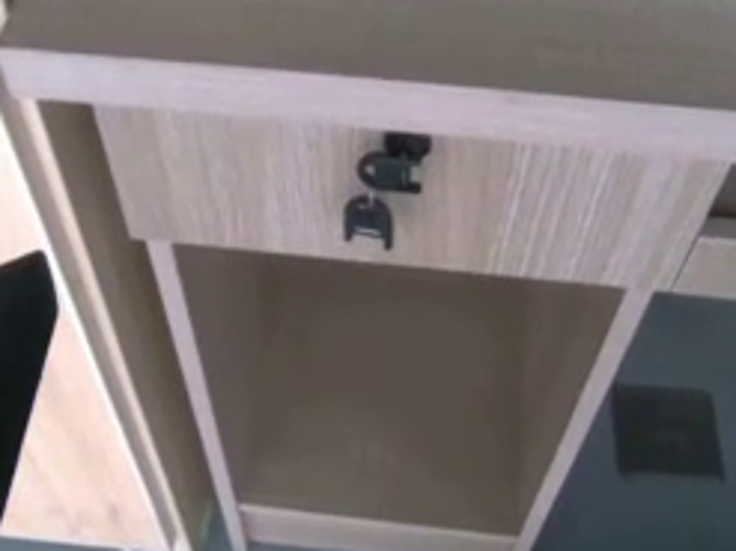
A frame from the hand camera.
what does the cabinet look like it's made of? It looks like wood or wood-look board.
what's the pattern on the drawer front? It has a light, streaky wood grain pattern.
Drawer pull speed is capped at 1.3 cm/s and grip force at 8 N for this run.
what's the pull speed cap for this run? 1.3 cm/s
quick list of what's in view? Desk top, drawer, keys, open compartment, dark square on the floor
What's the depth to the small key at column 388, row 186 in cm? 45.0
